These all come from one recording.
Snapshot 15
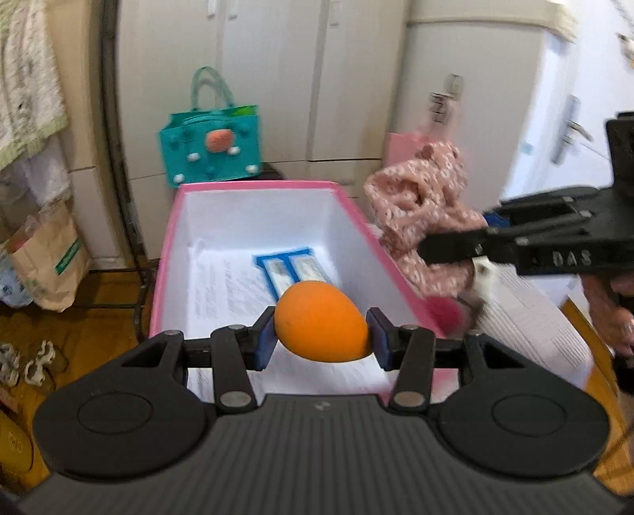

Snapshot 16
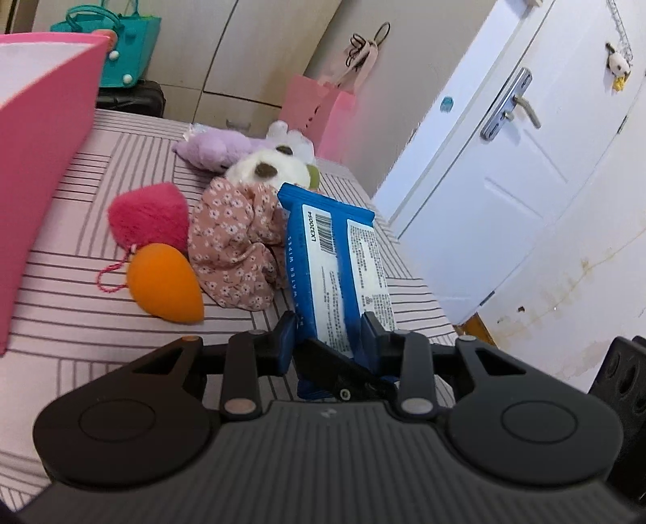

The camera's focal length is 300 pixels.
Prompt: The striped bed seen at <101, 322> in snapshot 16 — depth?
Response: 0.136 m

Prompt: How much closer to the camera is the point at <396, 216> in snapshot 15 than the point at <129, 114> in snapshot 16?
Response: 0.148 m

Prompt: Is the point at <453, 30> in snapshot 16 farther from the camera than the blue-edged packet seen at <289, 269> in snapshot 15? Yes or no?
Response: yes

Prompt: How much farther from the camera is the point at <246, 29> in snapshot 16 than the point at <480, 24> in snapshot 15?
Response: 0.173 m

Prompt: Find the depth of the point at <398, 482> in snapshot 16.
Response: 0.038 m

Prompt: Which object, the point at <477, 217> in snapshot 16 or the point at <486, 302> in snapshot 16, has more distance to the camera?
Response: the point at <486, 302> in snapshot 16

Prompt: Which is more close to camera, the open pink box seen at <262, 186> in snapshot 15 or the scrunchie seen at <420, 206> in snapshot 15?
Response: the scrunchie

